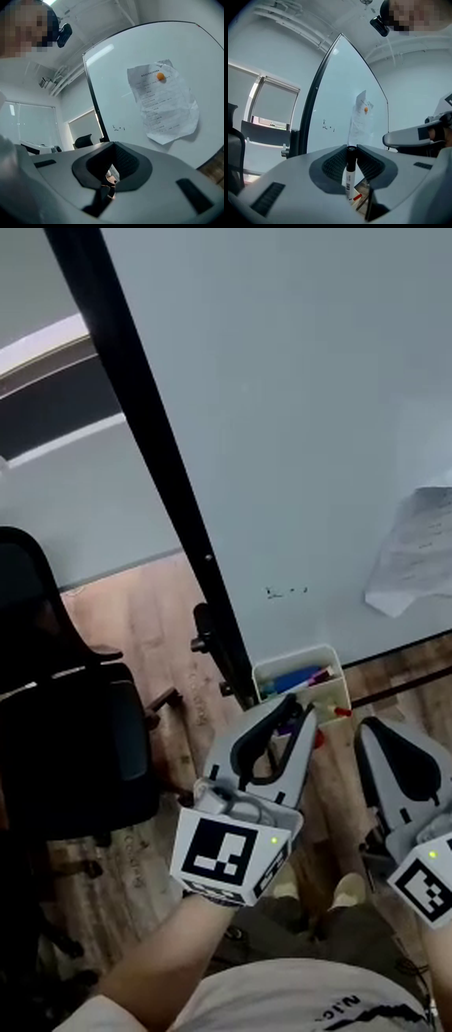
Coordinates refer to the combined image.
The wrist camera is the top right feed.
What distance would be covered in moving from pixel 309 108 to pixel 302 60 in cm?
169.4

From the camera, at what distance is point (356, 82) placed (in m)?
0.317

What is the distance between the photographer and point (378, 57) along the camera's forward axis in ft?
5.100

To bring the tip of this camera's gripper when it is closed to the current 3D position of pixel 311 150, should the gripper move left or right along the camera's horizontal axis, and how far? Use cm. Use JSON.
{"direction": "left", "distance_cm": 10.2}

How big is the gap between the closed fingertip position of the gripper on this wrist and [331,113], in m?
0.122

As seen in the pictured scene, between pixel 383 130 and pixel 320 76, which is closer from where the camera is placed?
pixel 320 76

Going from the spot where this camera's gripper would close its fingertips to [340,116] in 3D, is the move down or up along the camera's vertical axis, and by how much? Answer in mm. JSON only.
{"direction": "up", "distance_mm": 37}

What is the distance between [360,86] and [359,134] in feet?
0.834

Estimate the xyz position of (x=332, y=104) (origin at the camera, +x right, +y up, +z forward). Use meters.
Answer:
(-0.023, 0.024, 0.211)

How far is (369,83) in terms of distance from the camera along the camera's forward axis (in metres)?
0.444

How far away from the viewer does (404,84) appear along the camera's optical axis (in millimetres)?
1088

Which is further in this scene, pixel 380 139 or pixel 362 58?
pixel 380 139

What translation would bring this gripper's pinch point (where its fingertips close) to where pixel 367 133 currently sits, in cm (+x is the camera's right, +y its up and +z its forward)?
(12.5, -7.0, 23.3)

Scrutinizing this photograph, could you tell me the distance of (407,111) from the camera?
0.957 meters

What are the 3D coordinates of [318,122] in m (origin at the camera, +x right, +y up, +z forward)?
(-0.057, -0.027, 0.176)

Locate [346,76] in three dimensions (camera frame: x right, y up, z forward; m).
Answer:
(0.024, 0.156, 0.267)

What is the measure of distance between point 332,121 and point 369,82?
43.9cm

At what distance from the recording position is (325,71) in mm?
198

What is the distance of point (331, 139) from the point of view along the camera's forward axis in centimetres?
19.4

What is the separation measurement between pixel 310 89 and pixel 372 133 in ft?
1.273

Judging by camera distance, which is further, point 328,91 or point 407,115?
point 407,115

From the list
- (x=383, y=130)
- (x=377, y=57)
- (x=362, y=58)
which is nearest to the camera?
(x=362, y=58)

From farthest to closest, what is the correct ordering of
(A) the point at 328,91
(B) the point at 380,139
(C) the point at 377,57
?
(C) the point at 377,57, (B) the point at 380,139, (A) the point at 328,91

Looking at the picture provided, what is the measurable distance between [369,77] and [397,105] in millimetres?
1234

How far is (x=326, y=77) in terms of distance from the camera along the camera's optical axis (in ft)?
0.657

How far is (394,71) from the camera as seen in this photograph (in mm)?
1325

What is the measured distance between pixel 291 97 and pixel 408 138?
1.553 metres
